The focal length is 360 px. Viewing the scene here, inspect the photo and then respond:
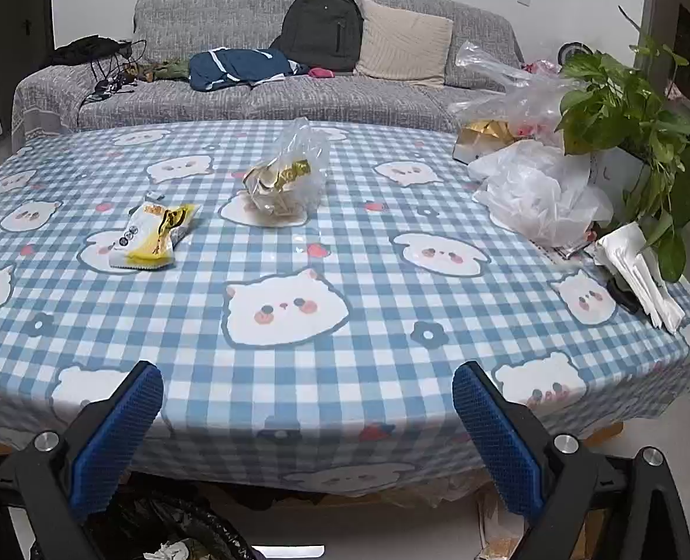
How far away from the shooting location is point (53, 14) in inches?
42.83

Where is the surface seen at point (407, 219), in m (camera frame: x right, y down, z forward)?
(0.075, -0.072, 0.424)

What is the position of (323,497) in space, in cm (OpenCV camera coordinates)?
(-2.3, 30.2, 43.6)

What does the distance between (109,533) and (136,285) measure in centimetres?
35.5

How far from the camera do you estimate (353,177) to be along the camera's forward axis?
1.615 feet

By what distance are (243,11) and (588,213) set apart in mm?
1608

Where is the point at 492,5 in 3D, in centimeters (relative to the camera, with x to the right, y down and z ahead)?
(86.7, -149.2, 144.5)

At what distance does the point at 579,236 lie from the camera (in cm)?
39.9

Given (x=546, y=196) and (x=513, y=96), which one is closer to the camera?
(x=546, y=196)

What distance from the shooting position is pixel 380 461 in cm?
27.7

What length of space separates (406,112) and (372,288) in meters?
0.94

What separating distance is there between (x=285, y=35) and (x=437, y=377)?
5.053 feet

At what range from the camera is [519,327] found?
0.31 m

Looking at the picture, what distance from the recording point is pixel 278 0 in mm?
1263

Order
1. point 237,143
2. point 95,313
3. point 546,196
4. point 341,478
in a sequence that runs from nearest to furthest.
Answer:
1. point 95,313
2. point 341,478
3. point 546,196
4. point 237,143

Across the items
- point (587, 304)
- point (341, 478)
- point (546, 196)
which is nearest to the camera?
point (341, 478)

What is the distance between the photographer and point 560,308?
0.34m

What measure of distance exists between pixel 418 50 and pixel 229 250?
1.46m

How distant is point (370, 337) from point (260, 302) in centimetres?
9.6

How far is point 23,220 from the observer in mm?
336

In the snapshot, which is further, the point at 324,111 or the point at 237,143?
the point at 324,111

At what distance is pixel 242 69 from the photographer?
3.730 ft

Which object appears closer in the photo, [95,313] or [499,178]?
[95,313]
